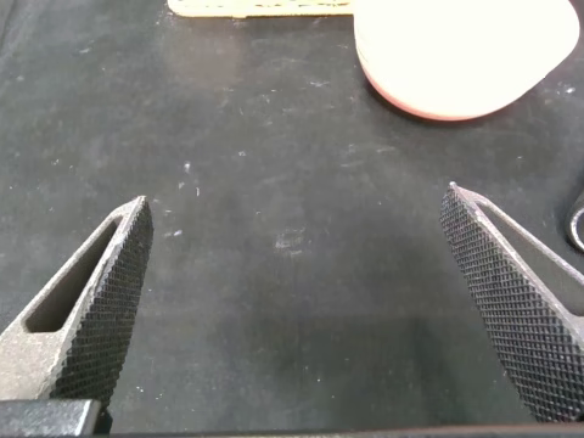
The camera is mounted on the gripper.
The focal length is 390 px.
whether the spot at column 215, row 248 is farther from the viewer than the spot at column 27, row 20 no
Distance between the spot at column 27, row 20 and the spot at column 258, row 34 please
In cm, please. 22.7 centimetres
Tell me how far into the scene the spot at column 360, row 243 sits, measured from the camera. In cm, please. 25.0 centimetres
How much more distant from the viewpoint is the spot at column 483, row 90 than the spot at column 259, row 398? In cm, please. 6.2 centimetres
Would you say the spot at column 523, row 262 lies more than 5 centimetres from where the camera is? yes
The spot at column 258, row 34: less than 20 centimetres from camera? no
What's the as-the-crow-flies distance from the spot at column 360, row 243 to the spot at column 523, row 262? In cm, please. 15.7 centimetres
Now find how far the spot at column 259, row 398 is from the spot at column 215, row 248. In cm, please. 9.0 centimetres
